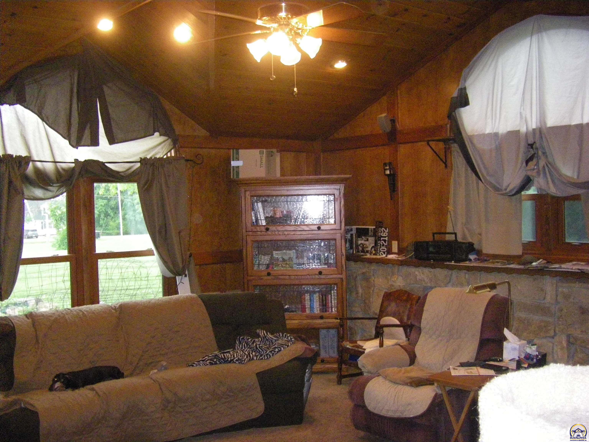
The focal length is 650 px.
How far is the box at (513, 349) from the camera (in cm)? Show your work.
Opposite edges: (503, 346), (526, 346)
Actual span ≈ 15.0 cm
Span in pixels = 526 - 503 = 23 px
Distance from the camera = focal length * actual span / span in pixels = 650 * 15.0 / 23 = 423.9 cm
